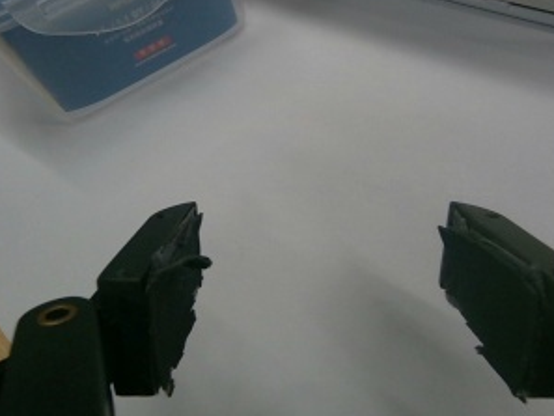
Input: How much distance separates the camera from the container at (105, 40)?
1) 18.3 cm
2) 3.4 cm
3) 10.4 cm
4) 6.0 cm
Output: 1
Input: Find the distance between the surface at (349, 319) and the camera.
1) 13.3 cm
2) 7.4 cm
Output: 1
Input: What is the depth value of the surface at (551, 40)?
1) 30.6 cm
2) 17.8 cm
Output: 2
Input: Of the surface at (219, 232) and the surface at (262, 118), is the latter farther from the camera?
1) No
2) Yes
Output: 2
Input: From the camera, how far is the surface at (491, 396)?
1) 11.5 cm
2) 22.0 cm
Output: 1
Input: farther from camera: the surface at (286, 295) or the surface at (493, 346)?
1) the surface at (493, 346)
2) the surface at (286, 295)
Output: 2
